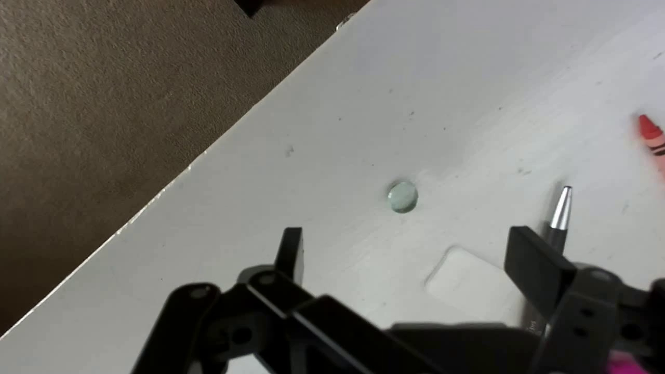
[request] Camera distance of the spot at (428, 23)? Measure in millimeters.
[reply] 197 millimetres
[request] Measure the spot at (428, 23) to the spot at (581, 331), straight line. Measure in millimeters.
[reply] 163 millimetres
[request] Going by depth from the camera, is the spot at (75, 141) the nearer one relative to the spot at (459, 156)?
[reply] nope
